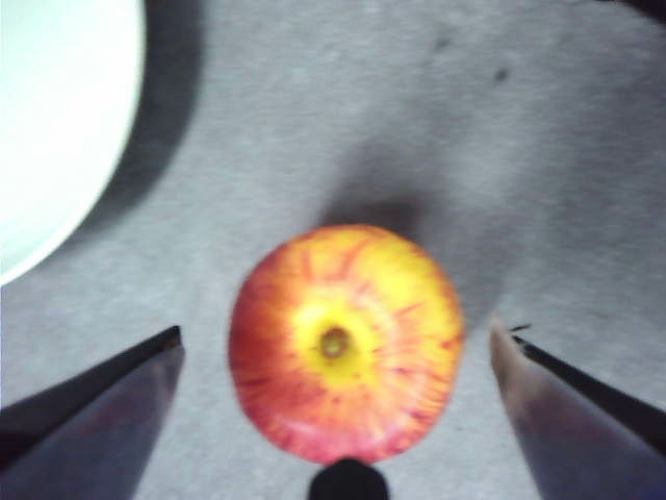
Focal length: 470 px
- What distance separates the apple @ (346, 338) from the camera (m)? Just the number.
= 0.127
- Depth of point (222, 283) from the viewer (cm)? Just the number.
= 18.9
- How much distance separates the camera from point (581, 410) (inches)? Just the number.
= 3.7
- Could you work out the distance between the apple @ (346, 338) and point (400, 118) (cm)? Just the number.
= 9.2
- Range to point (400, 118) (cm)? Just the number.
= 17.7
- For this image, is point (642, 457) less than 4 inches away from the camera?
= Yes.
